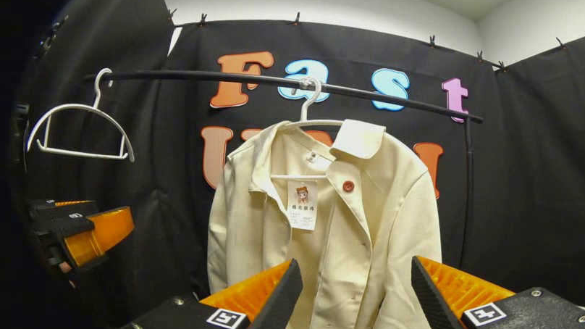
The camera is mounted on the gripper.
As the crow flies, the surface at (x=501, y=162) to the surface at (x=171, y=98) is 1895 millimeters.
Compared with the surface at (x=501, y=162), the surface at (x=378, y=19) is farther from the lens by 594 millimeters.
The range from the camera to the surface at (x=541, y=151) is 729 millimeters.
